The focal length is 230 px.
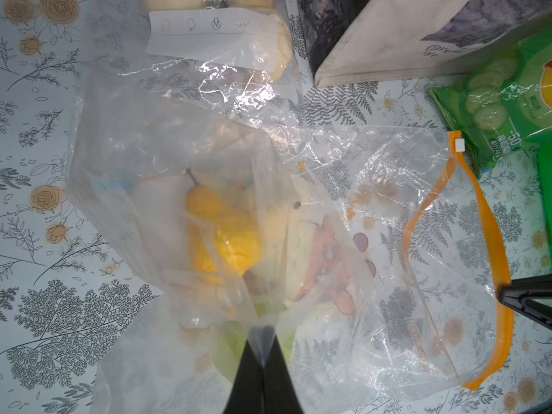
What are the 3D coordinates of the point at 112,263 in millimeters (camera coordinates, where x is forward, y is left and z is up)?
(258, 191, -62)

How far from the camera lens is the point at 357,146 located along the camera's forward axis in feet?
1.20

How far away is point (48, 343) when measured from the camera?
236 millimetres

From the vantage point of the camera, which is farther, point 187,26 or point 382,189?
point 382,189

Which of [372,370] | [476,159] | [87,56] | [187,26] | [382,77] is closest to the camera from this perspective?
[187,26]

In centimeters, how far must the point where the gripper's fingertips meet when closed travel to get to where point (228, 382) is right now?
20.5

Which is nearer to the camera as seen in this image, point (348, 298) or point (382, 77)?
point (348, 298)

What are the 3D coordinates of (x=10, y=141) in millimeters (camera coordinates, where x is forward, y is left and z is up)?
(234, 293, 68)

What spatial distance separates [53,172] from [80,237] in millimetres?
75

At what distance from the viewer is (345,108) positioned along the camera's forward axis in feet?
1.18

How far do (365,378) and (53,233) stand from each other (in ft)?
1.43

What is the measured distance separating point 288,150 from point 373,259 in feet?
0.65

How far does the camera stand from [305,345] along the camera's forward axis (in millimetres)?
314

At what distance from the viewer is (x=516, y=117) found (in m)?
0.35

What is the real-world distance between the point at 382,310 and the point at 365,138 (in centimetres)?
24.4

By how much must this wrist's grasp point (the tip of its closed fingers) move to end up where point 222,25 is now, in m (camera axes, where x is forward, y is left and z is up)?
(0.145, 0.050, 0.229)

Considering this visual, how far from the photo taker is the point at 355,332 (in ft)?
1.12

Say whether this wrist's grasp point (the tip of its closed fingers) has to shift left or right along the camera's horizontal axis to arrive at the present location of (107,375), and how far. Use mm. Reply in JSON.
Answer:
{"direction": "left", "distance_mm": 181}

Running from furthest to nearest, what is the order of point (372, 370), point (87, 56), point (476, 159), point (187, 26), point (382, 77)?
1. point (476, 159)
2. point (382, 77)
3. point (372, 370)
4. point (87, 56)
5. point (187, 26)

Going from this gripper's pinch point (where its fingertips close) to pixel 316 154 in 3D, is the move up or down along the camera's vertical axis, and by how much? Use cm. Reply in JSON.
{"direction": "up", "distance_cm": 12.1}

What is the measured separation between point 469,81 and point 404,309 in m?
0.34

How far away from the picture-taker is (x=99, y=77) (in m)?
0.26

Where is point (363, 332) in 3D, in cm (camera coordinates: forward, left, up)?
(34.6, -12.4, -16.8)

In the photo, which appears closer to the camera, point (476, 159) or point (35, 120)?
point (35, 120)

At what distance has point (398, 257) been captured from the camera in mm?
379

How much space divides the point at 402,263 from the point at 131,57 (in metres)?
0.47

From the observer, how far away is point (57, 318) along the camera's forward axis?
0.786 feet
